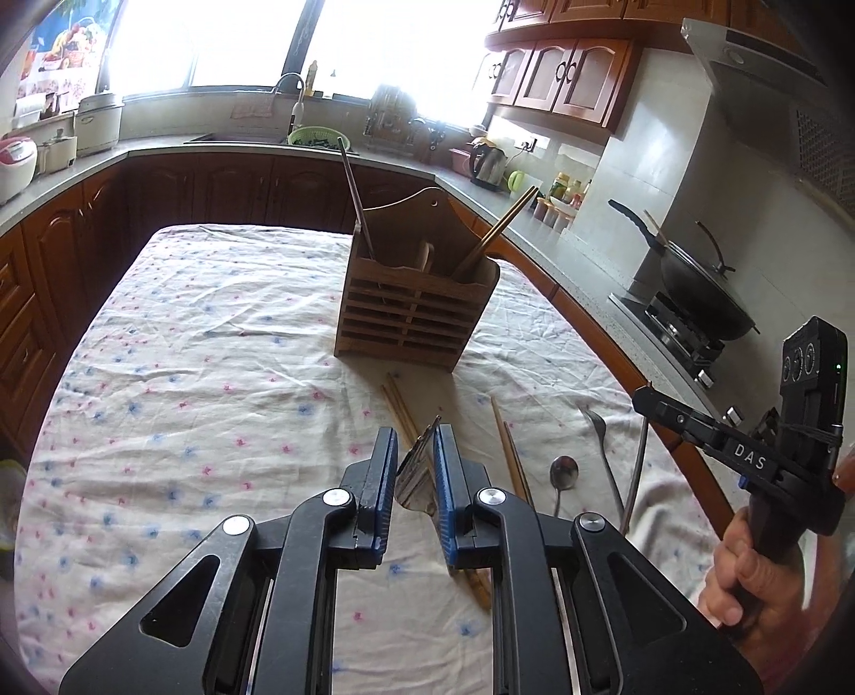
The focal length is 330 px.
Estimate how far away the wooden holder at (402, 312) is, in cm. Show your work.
True size: about 19.0 cm
Opposite edges: (409, 361), (435, 187)
Size in pixels = sqrt((435 - 409)^2 + (361 - 187)^2) = 176 px
Distance from the camera = focal length * true size / size in pixels = 330 * 19.0 / 176 = 35.6 cm
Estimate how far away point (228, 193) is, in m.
1.116
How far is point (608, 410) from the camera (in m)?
0.416
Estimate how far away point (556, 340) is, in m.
0.524
